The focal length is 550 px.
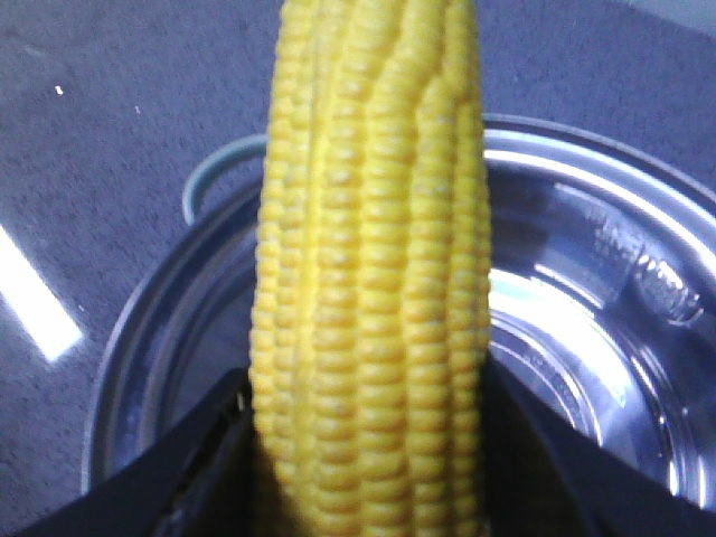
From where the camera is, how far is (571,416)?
25.2 centimetres

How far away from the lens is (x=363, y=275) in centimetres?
9.0

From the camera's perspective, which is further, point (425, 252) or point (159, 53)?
point (159, 53)

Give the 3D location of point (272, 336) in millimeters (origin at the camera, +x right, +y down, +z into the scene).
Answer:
(-14, 14, 96)

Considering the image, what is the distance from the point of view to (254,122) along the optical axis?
452 millimetres

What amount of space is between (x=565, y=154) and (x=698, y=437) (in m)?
0.120

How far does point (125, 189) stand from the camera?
42.5cm

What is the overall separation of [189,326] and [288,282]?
13.2cm

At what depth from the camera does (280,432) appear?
0.289ft

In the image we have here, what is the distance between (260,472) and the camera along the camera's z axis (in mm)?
75

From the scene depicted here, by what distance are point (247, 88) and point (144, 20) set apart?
17.1 centimetres

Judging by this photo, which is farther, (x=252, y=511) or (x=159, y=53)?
(x=159, y=53)

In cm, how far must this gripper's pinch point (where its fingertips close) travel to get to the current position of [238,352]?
12.5

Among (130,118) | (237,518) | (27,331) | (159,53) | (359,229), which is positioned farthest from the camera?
(159,53)

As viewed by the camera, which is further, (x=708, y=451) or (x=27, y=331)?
(x=27, y=331)

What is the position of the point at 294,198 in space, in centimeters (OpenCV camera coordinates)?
(-1.0, -1.0, 9.6)

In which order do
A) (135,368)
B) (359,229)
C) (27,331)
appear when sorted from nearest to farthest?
(359,229), (135,368), (27,331)

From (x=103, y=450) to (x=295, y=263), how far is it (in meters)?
0.124

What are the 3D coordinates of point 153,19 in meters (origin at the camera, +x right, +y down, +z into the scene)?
(-0.202, -0.237, 0.559)

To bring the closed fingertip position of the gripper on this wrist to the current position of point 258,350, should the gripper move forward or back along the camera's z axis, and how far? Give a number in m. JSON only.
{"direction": "back", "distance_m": 0.018}

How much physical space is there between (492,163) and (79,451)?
27.2 centimetres

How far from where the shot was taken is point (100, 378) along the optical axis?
19.0 centimetres

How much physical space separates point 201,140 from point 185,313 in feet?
0.876

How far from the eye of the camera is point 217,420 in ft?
0.288

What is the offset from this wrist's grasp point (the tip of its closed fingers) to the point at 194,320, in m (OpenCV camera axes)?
(-0.065, -0.007, 0.098)

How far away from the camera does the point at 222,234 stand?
8.91 inches

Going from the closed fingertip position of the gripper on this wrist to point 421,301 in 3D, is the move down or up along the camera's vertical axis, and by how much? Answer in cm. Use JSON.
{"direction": "up", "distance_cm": 2.4}
